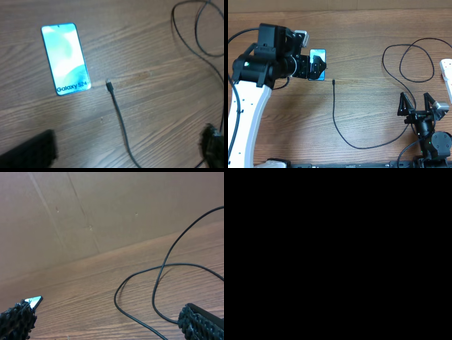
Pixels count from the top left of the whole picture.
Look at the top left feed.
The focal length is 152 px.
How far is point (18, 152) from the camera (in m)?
0.063
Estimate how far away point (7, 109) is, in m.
0.298
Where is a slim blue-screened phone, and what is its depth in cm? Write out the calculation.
Location: (66, 58)
Edges: (57, 24), (74, 92)
Size in pixels = sqrt((74 - 57)^2 + (92 - 24)^2) = 70 px
True size: about 15.5 cm
Distance from the camera = focal length * true size / size in pixels = 152 * 15.5 / 70 = 33.7 cm
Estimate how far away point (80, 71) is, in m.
0.340
